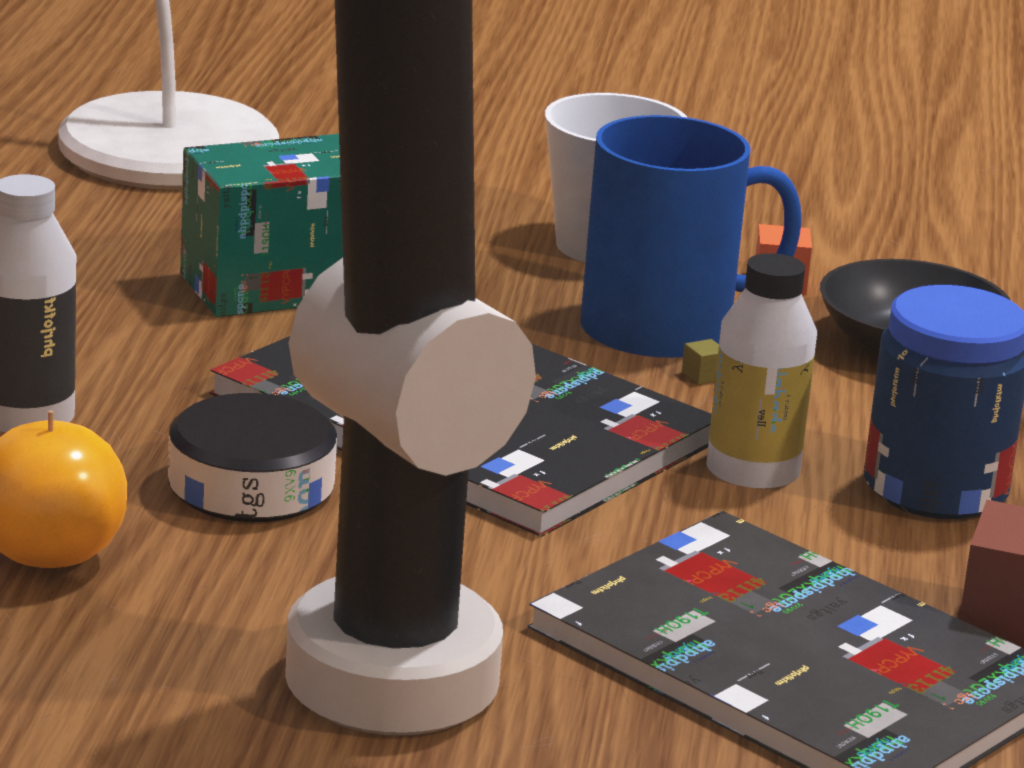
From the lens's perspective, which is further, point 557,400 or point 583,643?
point 557,400

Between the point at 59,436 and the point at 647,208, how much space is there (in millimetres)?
407

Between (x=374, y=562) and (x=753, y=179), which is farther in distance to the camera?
(x=753, y=179)

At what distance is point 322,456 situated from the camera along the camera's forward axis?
1.556 meters

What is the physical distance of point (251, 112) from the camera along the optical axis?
6.662 ft

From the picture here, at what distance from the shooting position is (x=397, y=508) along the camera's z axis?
1.350m

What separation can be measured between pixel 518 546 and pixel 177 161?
49.8 centimetres

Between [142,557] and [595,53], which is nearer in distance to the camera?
[142,557]

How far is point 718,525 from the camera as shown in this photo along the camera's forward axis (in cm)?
155.6

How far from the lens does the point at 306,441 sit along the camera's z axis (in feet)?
5.120

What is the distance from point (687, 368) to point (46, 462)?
429 mm

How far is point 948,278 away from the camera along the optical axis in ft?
6.028

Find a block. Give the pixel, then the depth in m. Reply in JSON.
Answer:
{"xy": [700, 361], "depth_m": 1.732}

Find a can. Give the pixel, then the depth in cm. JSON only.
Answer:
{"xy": [252, 457], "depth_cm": 154.0}

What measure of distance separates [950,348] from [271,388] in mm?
363

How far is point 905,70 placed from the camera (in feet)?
7.395

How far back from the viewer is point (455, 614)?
1395 mm

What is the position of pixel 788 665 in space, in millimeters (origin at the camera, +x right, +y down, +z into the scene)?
(128, 130, 1434)

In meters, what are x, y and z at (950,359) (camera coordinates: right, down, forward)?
(0.222, -0.012, 1.568)
